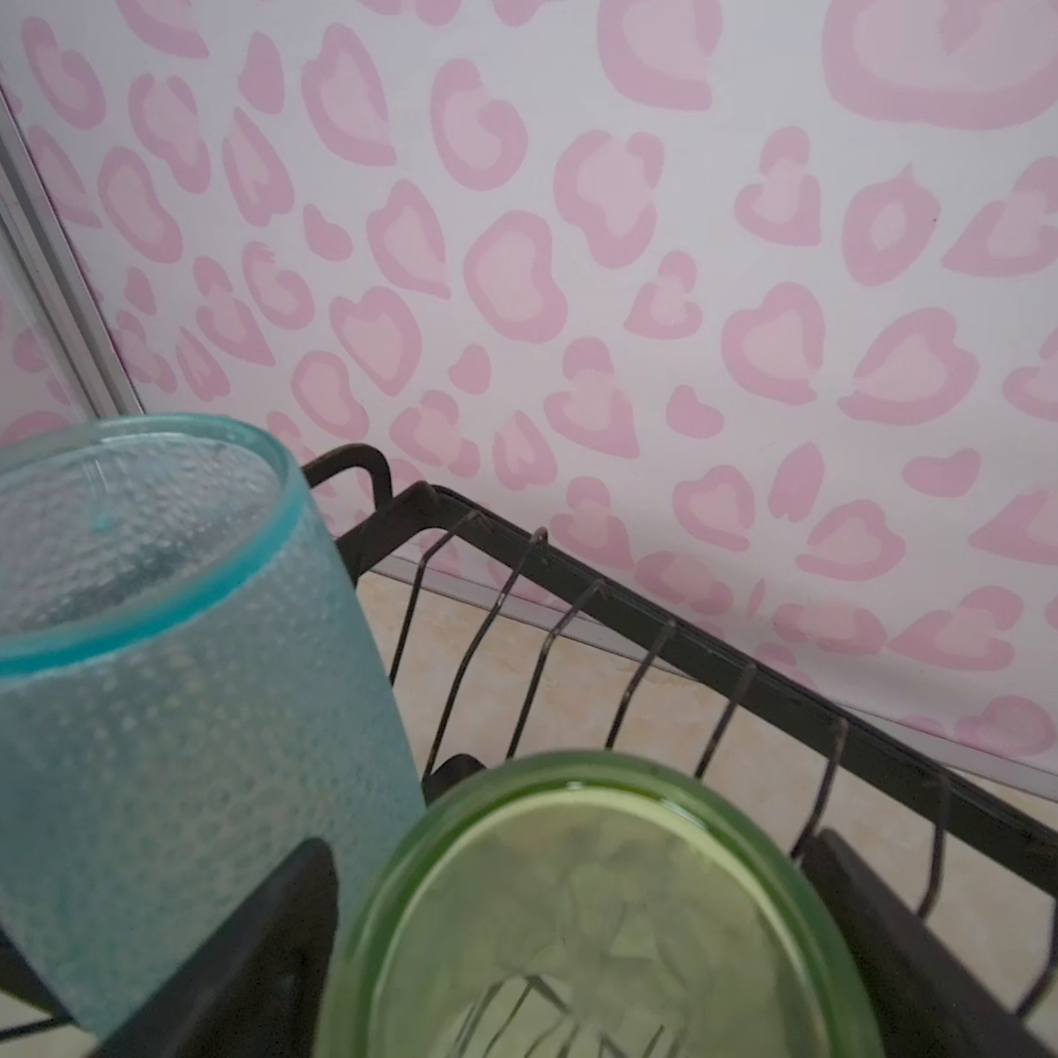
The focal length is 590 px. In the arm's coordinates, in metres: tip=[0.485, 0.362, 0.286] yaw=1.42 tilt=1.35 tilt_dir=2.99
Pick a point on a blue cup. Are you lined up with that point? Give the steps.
Blue cup: at (114, 686)
Going straight down, the gripper lands at: (555, 871)
Gap right in the image ≈ -0.055 m
Gap up in the image ≈ 0.005 m
Image right, in the arm's axes = (cos(yaw), sin(yaw)) = (cos(1.42), sin(1.42)) = (0.150, 0.989)
Image up, in the arm's axes = (-sin(yaw), cos(yaw)) = (-0.989, 0.150)
Move = gap right × image right + gap up × image up = -0.055 × (0.150, 0.989) + 0.005 × (-0.989, 0.150) = (-0.013, -0.054) m
New position = tip + move = (0.485, 0.362) + (-0.013, -0.054) = (0.472, 0.308) m
Length of the move = √((-0.013)² + (-0.054)²) = 0.056 m
Lined up (within 0.02 m)? 0.056 ≥ 0.02, so no
